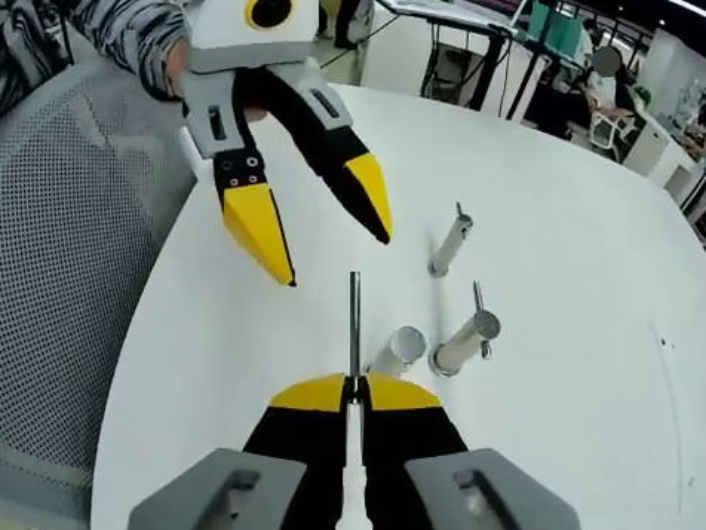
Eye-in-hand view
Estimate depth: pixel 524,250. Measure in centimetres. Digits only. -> 30.3
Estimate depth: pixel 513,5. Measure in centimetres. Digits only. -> 38.3
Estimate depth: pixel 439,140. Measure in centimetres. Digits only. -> 41.1
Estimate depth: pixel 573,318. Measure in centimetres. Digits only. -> 25.8
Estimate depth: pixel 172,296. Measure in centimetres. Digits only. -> 21.2
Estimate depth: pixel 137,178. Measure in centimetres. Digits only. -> 24.2
